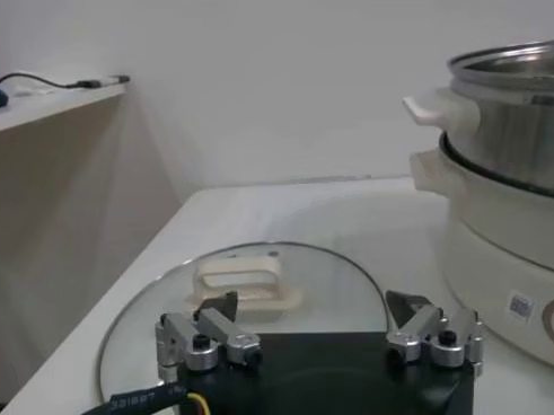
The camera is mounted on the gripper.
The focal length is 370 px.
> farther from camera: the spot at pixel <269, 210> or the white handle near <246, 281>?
the spot at pixel <269, 210>
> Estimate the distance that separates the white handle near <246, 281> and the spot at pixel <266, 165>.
36.7 centimeters
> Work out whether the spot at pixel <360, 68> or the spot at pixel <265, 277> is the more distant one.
the spot at pixel <360, 68>
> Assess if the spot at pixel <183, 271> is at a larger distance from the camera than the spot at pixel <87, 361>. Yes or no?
yes
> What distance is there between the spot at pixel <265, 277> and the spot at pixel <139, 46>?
49.8 centimeters
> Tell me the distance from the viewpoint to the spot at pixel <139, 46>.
64.1 centimeters
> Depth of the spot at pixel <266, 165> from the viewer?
69.4 centimeters
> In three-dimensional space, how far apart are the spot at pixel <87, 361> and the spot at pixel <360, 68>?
54.4 centimeters
